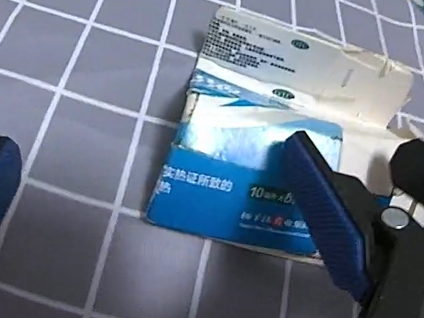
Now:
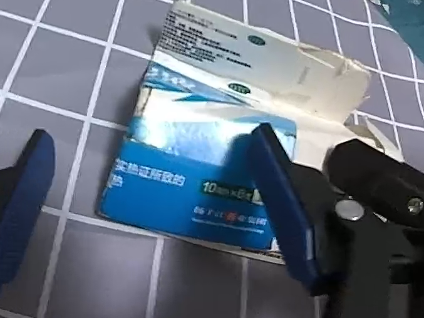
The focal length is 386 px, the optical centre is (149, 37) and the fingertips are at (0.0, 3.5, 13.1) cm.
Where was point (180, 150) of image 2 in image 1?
[227, 155]
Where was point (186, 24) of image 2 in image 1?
[229, 30]
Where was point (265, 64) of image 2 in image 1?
[309, 69]
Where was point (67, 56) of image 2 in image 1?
[119, 56]
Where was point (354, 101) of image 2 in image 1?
[397, 103]
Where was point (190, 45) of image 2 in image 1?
[233, 51]
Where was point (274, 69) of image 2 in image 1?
[318, 73]
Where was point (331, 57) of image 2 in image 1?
[374, 60]
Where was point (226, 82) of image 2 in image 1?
[270, 88]
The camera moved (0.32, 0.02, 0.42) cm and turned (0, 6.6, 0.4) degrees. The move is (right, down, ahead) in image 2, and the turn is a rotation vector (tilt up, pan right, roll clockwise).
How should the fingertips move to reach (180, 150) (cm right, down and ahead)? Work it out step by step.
In image 1: (227, 155)
Lens distortion: small
Corrected for the turn = (227, 155) rotated by (0, -6.6, -0.4) degrees = (182, 153)
Shift in y = 153 − 150 = 3 px, too small to triangulate
Depth ≈ 11.6 cm
Right of the camera = (x − centre x) × depth / focal length = (180 − 149) × 11.6 / 386 = 0.9 cm
Down from the camera = (y − centre y) × depth / focal length = (150 − 37) × 11.6 / 386 = 3.4 cm
From the fingertips = (right, down, depth) − fingertips = (0.9, 3.4, 11.6) − (0.0, 3.5, 13.1) = (0.9, -0.1, -1.5) cm
Between the fingers? yes
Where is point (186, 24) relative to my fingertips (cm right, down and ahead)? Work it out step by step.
In image 1: (229, 30)
Lens distortion: small
Corrected for the turn = (229, 30) rotated by (0, -6.6, -0.4) degrees = (183, 30)
Shift in y = 30 − 24 = 6 px, too small to triangulate
Depth ≈ 15.4 cm
Right of the camera = (x − centre x) × depth / focal length = (186 − 149) × 15.4 / 386 = 1.5 cm
Down from the camera = (y − centre y) × depth / focal length = (24 − 37) × 15.4 / 386 = -0.5 cm
From the fingertips = (right, down, depth) − fingertips = (1.5, -0.5, 15.4) − (0.0, 3.5, 13.1) = (1.5, -4.0, 2.3) cm
Between the fingers? no
